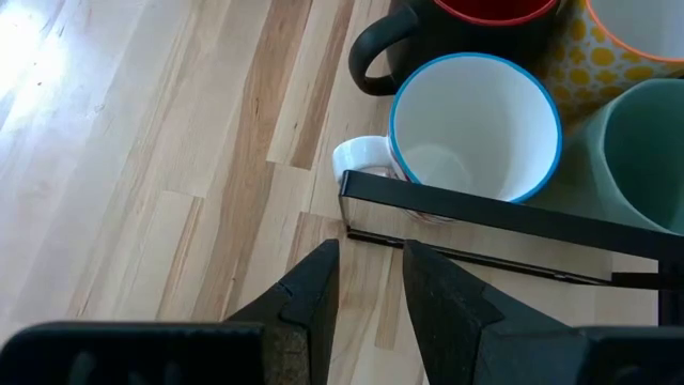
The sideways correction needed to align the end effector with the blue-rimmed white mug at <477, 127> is 7.4 cm to the right.
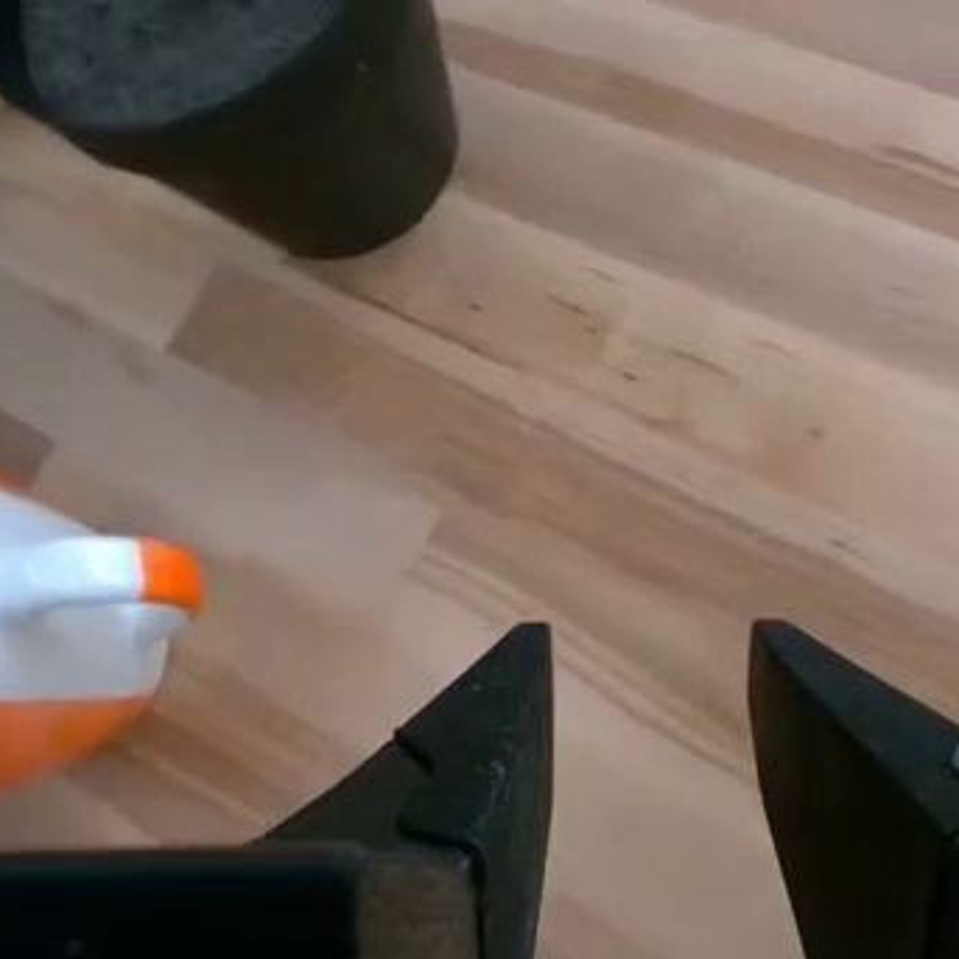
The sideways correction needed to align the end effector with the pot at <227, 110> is 9.0 cm to the left.
